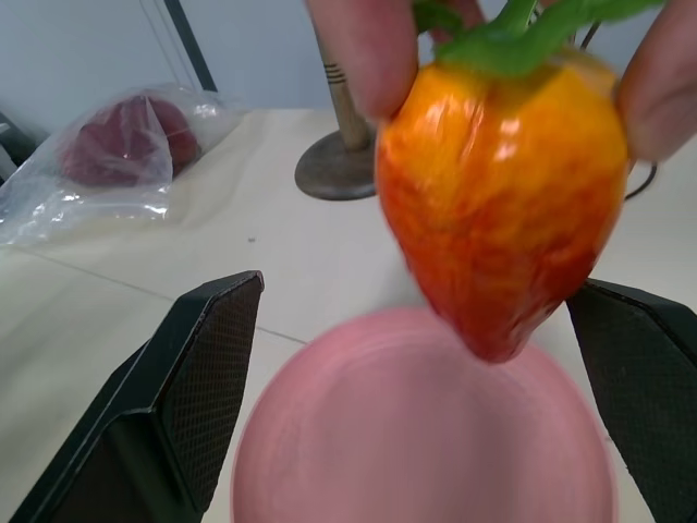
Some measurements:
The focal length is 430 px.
the depth at the spot at pixel (x=207, y=461)? [centimetres] -> Somewhere near 7.1 centimetres.
Estimate the camera's range to the fruit at pixel (x=502, y=208). [centimetres] -> I'd say 7.6 centimetres.
Depth reading at the spot at pixel (x=57, y=226)? [centimetres] -> Roughly 55.0 centimetres from the viewpoint.
Tell me how much more distant the spot at pixel (x=387, y=378) is than the spot at pixel (x=514, y=507). [centimetres] -> The spot at pixel (x=387, y=378) sits 7.5 centimetres further back.
is the camera less than 20 centimetres away from the spot at pixel (x=633, y=63) -> yes
If I'm looking through this camera, how far away is the spot at pixel (x=205, y=145)? [centimetres] -> Around 63.1 centimetres.
